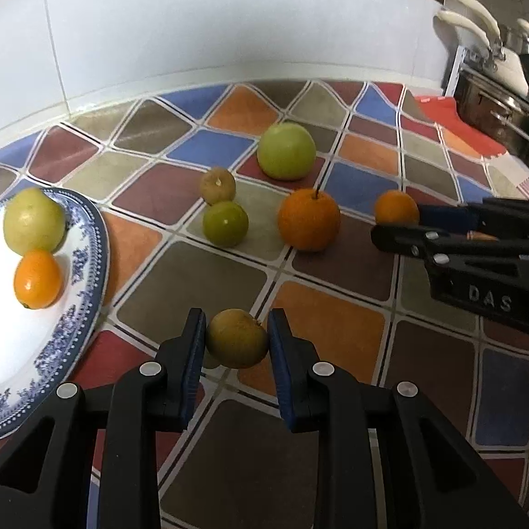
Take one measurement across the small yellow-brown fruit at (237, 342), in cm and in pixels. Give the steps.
Physical size ≈ 2.5 cm
Edges: (237, 308), (237, 369)
Apparent size = 369 - 308 = 61 px
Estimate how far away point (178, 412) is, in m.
0.064
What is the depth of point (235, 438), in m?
0.108
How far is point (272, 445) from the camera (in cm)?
10.5
